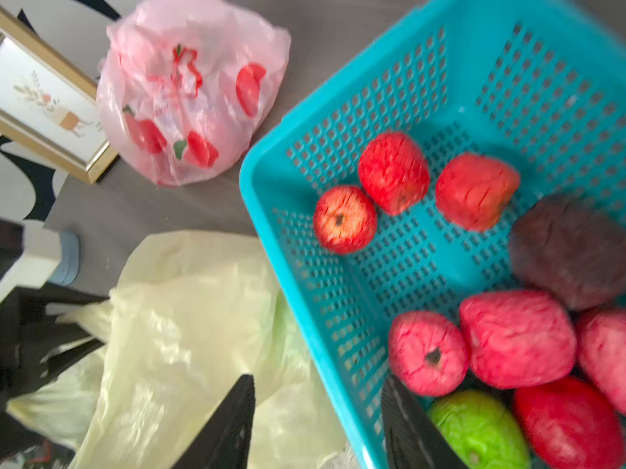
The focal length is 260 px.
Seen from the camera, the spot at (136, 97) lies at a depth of 30.9 cm.
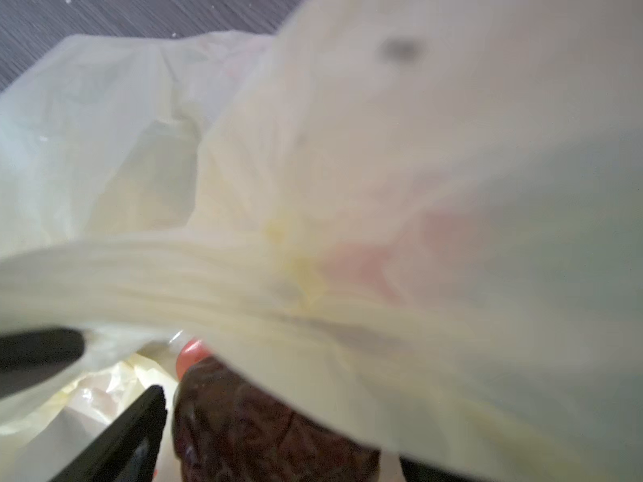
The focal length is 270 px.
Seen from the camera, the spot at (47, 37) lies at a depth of 13.8 cm.
